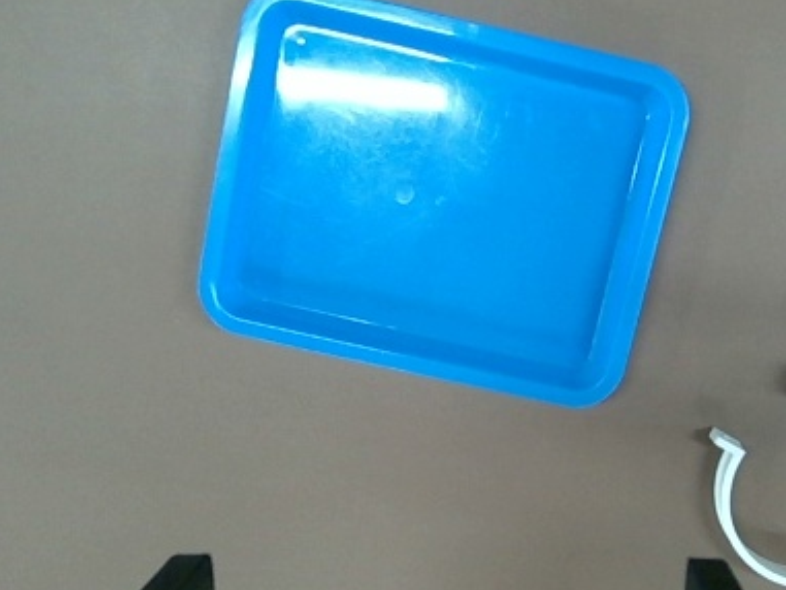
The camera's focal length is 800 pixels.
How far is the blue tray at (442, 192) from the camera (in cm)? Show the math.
Real span ~ 33.4 cm
Edge pixels: (219, 147), (656, 245)
Span in pixels = sqrt((656 - 219)**2 + (245 - 147)**2) = 448 px
Depth = focal length * real span / span in pixels = 800 * 33.4 / 448 = 59.6 cm
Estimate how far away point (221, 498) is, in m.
0.66
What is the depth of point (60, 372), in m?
0.65
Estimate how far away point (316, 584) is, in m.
0.68
